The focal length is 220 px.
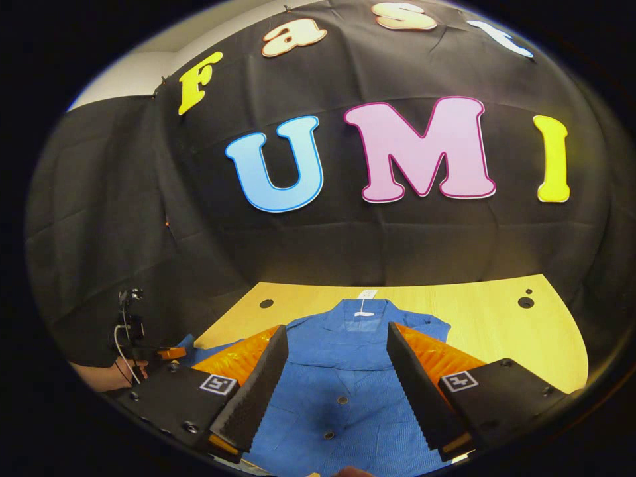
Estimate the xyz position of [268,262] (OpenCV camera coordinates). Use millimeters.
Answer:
(-196, 104, 818)

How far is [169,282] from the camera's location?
723mm

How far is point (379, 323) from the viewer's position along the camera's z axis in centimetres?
50.1

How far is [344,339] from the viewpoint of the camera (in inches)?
18.97

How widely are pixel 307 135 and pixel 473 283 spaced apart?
73.4 centimetres

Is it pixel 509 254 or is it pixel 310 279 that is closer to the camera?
pixel 509 254

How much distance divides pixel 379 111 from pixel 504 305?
27.33 inches

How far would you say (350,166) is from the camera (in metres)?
0.54

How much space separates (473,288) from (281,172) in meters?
0.74

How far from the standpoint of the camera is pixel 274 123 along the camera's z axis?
544mm

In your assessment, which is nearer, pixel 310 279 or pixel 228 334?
pixel 228 334

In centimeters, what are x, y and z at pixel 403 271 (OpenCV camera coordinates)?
(27.3, 12.2, 63.5)

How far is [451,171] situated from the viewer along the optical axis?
43.1 cm

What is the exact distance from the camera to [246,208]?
2.364 ft

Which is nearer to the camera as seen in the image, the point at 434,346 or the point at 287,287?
the point at 434,346

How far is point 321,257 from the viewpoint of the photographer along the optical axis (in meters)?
0.72

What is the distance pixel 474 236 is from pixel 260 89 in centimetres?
83.0

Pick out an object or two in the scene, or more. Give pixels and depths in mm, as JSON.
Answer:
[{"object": "shirt", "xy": [343, 397], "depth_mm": 287}]
